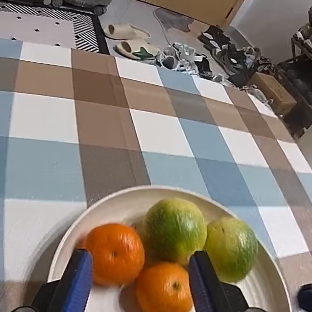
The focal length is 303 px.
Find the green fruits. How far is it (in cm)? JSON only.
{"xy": [176, 230], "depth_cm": 20.1}
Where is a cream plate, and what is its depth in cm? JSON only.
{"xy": [268, 289], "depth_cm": 24.0}
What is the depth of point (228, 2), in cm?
218.1
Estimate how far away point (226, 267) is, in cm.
21.1
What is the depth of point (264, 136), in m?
0.447
